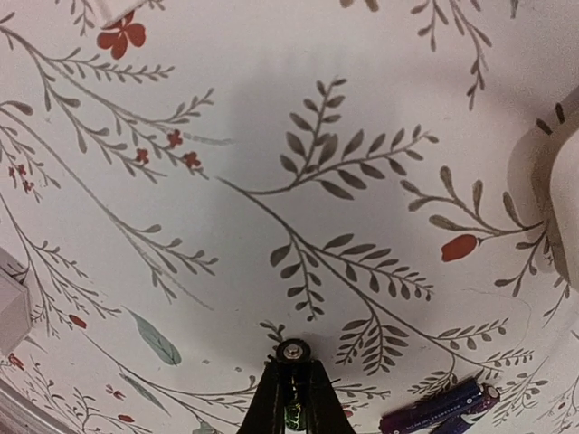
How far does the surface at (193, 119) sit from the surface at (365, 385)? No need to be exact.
They're about 10 cm apart.

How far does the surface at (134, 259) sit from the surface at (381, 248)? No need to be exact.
They're about 7 cm apart.

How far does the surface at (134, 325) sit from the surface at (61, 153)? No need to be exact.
They're about 6 cm apart.

